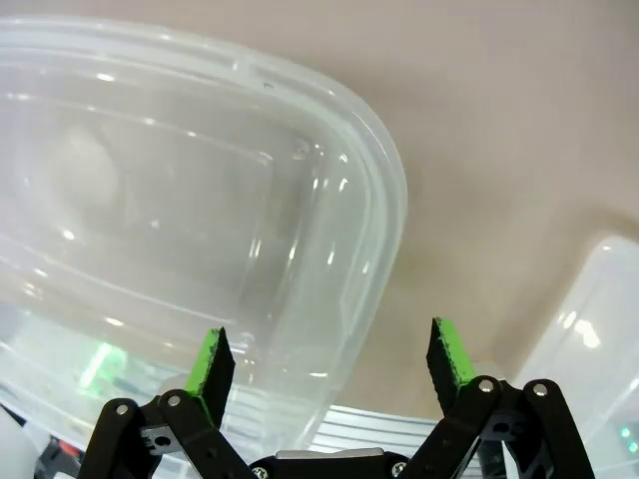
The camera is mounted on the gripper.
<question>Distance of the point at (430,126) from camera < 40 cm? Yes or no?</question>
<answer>Yes.</answer>
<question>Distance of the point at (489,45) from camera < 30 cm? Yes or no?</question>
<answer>Yes.</answer>
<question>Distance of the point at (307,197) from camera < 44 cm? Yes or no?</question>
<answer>Yes.</answer>
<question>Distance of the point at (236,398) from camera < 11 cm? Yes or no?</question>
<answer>No.</answer>
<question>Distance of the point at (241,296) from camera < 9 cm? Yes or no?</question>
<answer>No.</answer>
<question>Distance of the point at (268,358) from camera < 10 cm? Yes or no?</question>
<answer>No.</answer>
